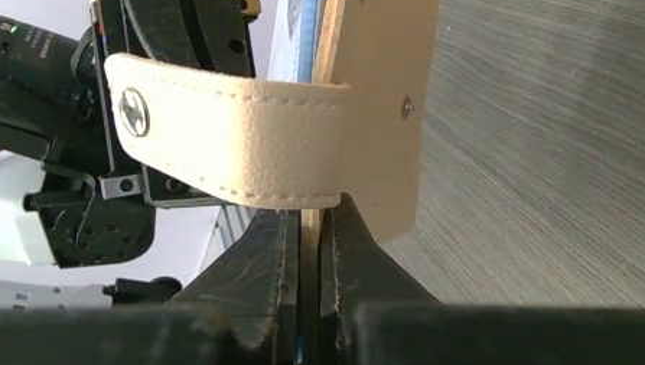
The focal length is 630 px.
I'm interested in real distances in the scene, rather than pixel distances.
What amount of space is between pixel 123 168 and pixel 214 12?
8.2cm

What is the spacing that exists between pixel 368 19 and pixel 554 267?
192 mm

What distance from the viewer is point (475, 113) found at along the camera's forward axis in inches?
14.17

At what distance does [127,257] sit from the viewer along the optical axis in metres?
0.40

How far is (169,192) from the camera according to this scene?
0.27 m

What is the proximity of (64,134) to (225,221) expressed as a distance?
468 mm

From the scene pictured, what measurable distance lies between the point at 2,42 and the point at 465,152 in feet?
0.85

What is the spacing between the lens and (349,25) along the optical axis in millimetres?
121

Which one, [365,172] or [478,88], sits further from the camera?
[478,88]

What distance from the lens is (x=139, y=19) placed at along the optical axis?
0.26 meters

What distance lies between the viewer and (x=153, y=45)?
253 mm

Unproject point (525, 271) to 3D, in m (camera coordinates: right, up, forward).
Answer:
(0.097, -0.042, 0.299)

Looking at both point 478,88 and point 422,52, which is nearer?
point 422,52

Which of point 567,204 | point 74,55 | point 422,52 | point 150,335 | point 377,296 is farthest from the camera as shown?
point 74,55

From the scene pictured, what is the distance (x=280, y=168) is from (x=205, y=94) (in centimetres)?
1.8

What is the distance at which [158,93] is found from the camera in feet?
0.38

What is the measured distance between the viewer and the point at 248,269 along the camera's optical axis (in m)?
0.09

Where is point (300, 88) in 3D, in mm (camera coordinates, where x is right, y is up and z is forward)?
(-4, 15, 101)

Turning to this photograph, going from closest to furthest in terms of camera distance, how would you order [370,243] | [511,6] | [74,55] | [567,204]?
1. [370,243]
2. [567,204]
3. [74,55]
4. [511,6]

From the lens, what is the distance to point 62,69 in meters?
0.33

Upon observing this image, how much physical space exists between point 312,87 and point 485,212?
25.3 cm

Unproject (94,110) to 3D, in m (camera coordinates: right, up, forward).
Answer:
(-0.127, 0.040, 0.345)

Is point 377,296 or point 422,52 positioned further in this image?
point 422,52
